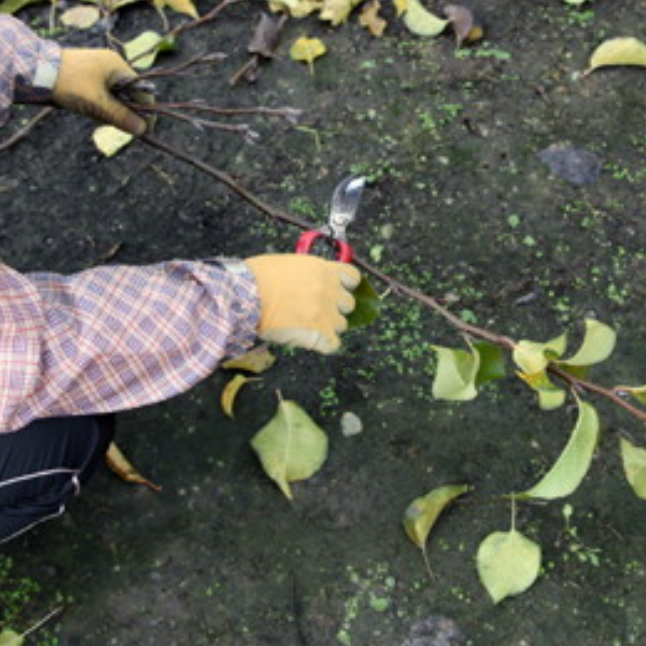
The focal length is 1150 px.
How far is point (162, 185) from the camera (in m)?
1.45
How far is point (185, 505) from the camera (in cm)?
119.6
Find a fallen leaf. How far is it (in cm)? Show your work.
Position in the image: (291, 445)
Edges: (289, 401), (289, 498)
Size in the image = 498 - 401 = 97 px
Actual size: about 10.0 cm
Distance from the camera = focal length * actual size / size in the image = 1150 * 10.0 / 97 = 118.6 cm
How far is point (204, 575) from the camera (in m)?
1.15
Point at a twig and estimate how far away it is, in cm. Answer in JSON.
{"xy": [421, 294], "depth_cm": 125.3}
